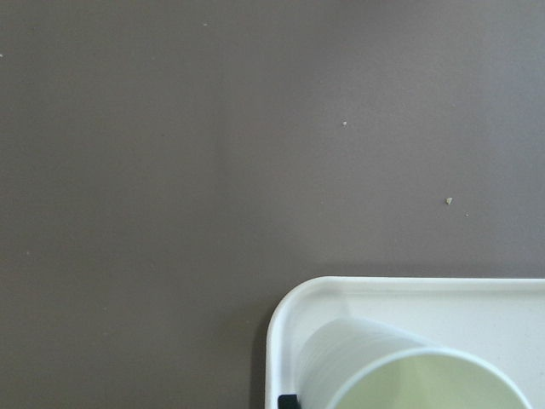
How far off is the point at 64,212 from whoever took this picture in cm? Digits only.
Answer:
21.6
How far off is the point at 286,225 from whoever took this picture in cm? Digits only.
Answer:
23.4
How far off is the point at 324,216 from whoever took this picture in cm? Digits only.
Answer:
23.9
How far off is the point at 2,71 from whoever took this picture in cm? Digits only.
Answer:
22.3
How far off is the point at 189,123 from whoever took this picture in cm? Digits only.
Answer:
23.5
